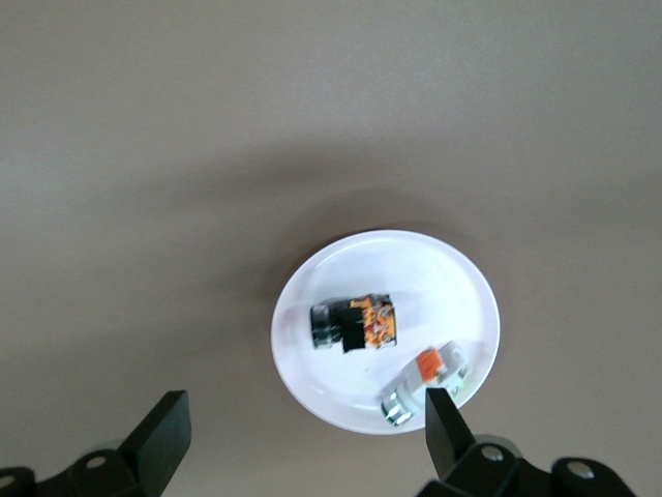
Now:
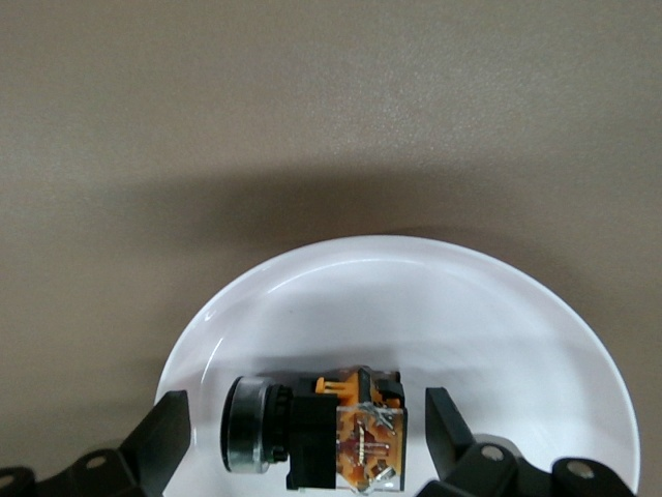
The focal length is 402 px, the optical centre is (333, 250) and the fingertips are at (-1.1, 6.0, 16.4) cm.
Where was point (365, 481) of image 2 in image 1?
[379, 343]
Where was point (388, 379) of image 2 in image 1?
[384, 297]
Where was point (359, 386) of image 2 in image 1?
[371, 301]
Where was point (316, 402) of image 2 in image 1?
[352, 310]
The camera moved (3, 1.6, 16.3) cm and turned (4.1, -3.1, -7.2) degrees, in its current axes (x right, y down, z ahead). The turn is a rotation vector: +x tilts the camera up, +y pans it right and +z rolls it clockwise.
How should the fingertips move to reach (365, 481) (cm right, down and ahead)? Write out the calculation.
Same point in image 1: (379, 343)
Lens distortion: small
Corrected for the turn = (379, 343) rotated by (-4.1, 3.1, 7.2) degrees = (388, 381)
Parallax in y = 381 - 481 = -100 px
Pixels from centre = 381 - 250 = 131 px
Depth = (focal length · move down - pixels from centre · move ahead) / parallax = (402 · 1.6 - 131 · 16.3) / (-100) = (643.2 - 2135.3) / (-100) = -1492.1 / (-100) = 14.9 cm
Right of the camera = (x - centre x) · depth / focal length = (365 - 333) · 14.9 / 402 = 1.2 cm
Down from the camera = (y - centre y) · depth / focal length = (481 - 250) · 14.9 / 402 = 8.6 cm
From the fingertips = (right, down, depth) - fingertips = (1.2, 8.6, 14.9) - (-1.1, 6.0, 16.4) = (2.3, 2.6, -1.5) cm
Would the fingertips close on that exact spot? no
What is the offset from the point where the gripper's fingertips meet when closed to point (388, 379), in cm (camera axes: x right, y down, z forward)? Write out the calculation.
Same point in image 1: (384, 297)
Lens distortion: small
Corrected for the turn = (384, 297) rotated by (-4.1, 3.1, 7.2) degrees = (399, 334)
Parallax in y = 334 - 379 = -45 px
Pixels from centre = 334 - 250 = 84 px
Depth = (focal length · move down - pixels from centre · move ahead) / parallax = (402 · 1.6 - 84 · 16.3) / (-45) = (643.2 - 1369.2) / (-45) = -726 / (-45) = 16.1 cm
Right of the camera = (x - centre x) · depth / focal length = (388 - 333) · 16.1 / 402 = 2.2 cm
Down from the camera = (y - centre y) · depth / focal length = (379 - 250) · 16.1 / 402 = 5.2 cm
From the fingertips = (right, down, depth) - fingertips = (2.2, 5.2, 16.1) - (-1.1, 6.0, 16.4) = (3.3, -0.8, -0.3) cm
Would the fingertips close on that exact spot? maybe
